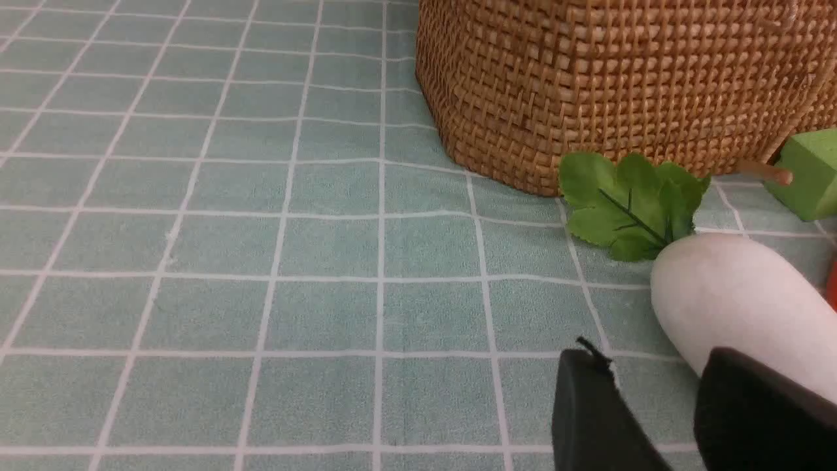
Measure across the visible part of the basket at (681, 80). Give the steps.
True size ≈ 21.0 cm
Edge pixels: (426, 98), (813, 98)
Size in pixels = 813 - 426 = 387 px
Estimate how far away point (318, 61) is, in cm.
39.7
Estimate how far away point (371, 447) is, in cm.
21.5
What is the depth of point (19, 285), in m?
0.250
